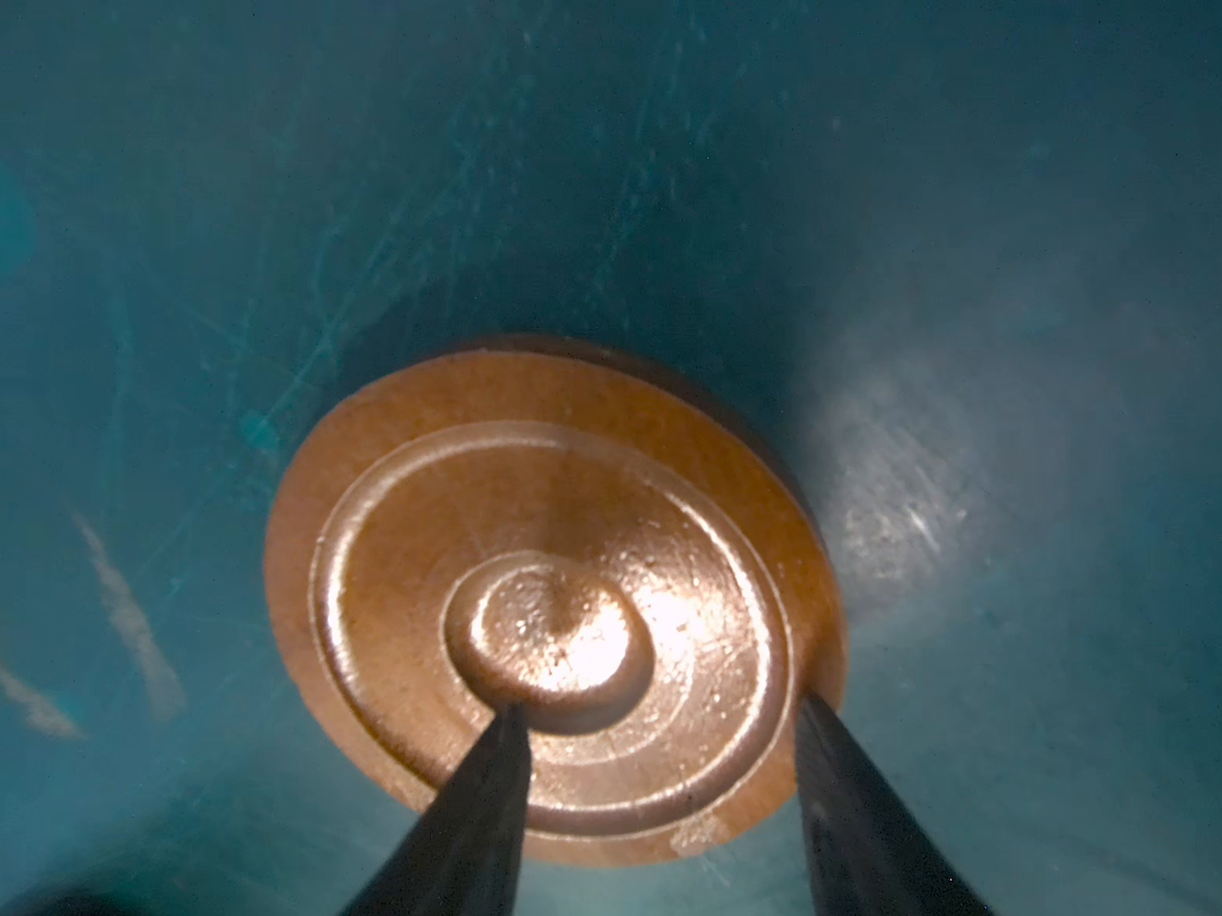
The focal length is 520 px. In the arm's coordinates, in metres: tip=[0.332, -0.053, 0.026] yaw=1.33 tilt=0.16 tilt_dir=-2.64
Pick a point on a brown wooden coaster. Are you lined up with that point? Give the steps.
Brown wooden coaster: at (536, 539)
Spot straight below the gripper: (648, 708)
Gap right in the picture: about -0.020 m
Gap up in the picture: about 0.033 m
Picture right, in the arm's axes = (cos(yaw), sin(yaw)) = (cos(1.33), sin(1.33)) = (0.238, 0.971)
Picture up, in the arm's axes = (-sin(yaw), cos(yaw)) = (-0.971, 0.238)
Move = gap right * picture right + gap up * picture up = -0.020 * (0.238, 0.971) + 0.033 * (-0.971, 0.238) = (-0.037, -0.012) m
New position = tip + move = (0.332, -0.053) + (-0.037, -0.012) = (0.295, -0.065) m
Length of the move = sqrt((-0.037)^2 + (-0.012)^2) = 0.039 m
Lined up (within 0.02 m)? 0.039 >= 0.02, so no
